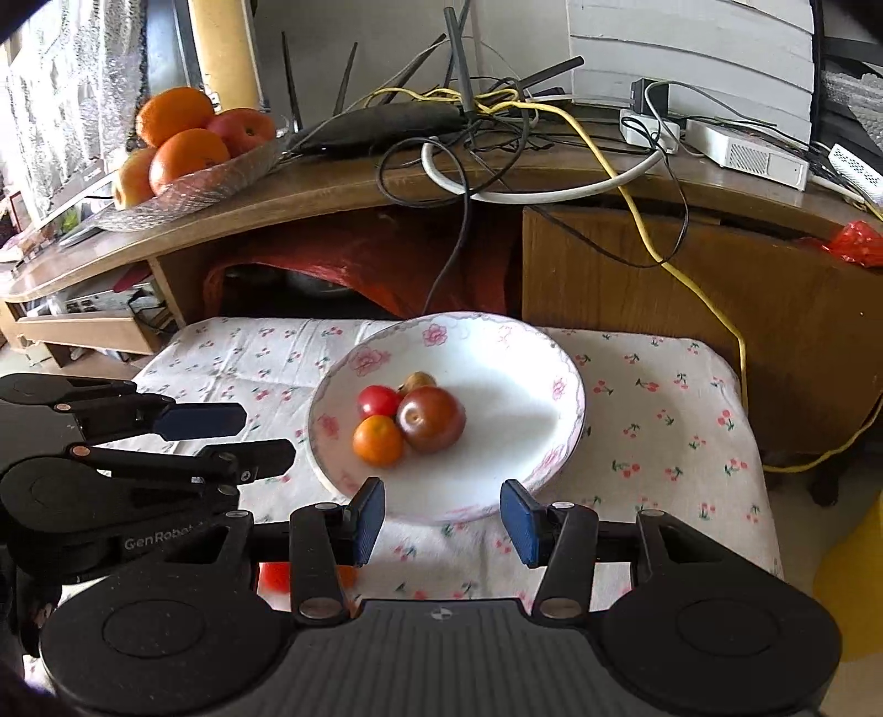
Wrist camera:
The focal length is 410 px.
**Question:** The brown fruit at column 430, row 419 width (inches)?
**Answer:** 1.5 in wide.

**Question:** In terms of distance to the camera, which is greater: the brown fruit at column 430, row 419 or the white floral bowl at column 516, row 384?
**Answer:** Looks like the white floral bowl.

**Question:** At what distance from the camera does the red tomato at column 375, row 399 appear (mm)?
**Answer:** 254 mm.

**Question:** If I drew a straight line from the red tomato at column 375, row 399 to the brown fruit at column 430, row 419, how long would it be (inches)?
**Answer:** Estimated: 1.8 in.

